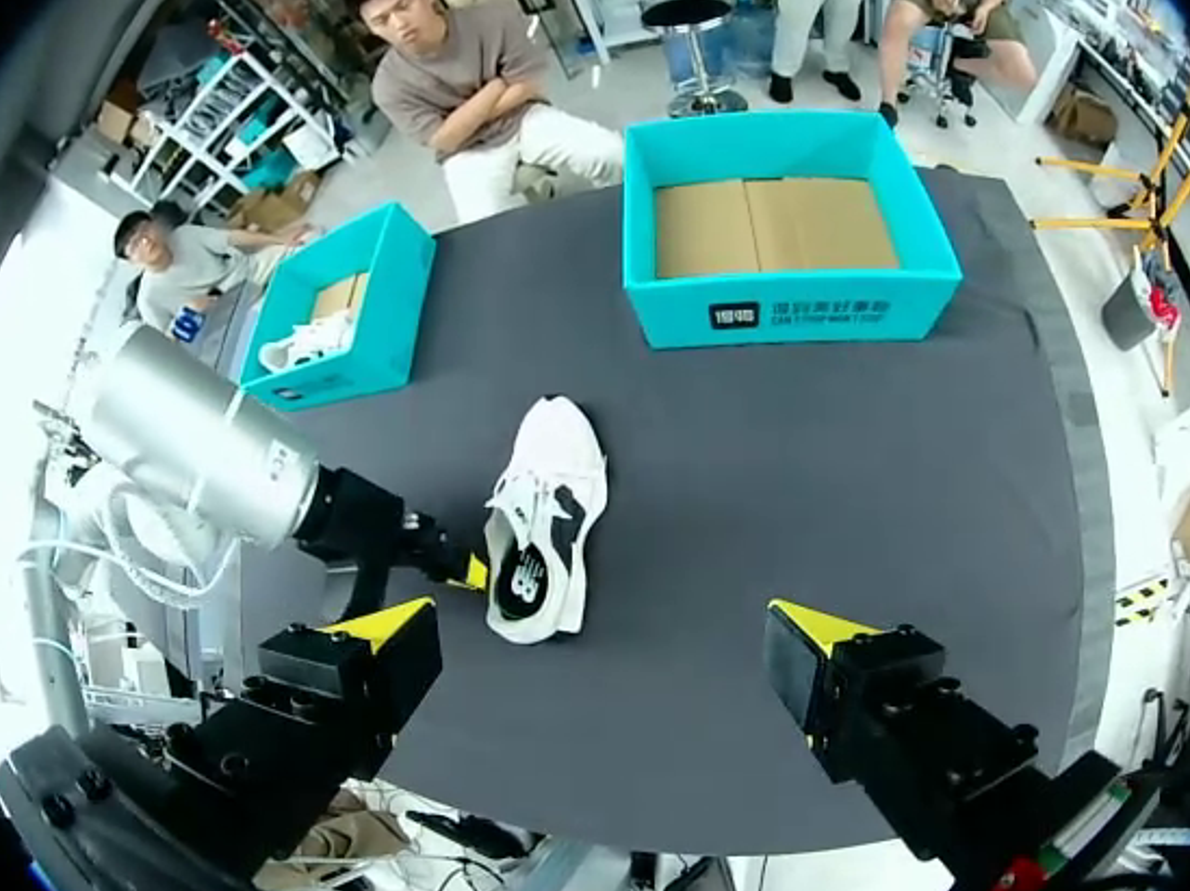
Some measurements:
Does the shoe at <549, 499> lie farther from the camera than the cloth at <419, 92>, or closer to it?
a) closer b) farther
a)
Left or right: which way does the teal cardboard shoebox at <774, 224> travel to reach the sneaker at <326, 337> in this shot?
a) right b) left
b)
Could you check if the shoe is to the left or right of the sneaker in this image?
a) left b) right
b)
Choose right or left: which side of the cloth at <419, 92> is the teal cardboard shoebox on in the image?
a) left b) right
b)
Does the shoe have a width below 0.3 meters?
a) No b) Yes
b)
